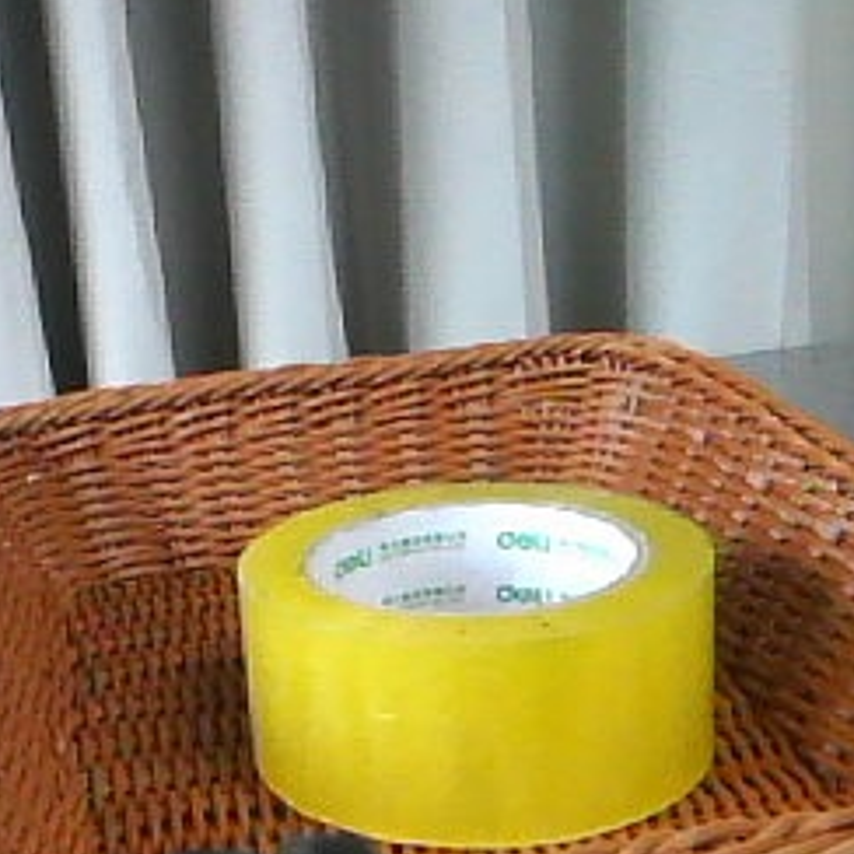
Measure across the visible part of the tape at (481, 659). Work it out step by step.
Real span ≈ 10.5 cm
Opposite edges: (246, 666), (715, 666)
Span in the image = 715 - 246 = 469 px
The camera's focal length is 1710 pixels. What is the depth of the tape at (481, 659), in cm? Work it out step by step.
Depth = focal length · real span / span in the image = 1710 · 10.5 / 469 = 38.3 cm
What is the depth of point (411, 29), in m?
0.739
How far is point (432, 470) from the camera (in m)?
0.565
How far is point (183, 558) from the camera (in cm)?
55.4
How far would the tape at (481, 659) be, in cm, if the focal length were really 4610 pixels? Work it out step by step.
Depth = focal length · real span / span in the image = 4610 · 10.5 / 469 = 103.2 cm
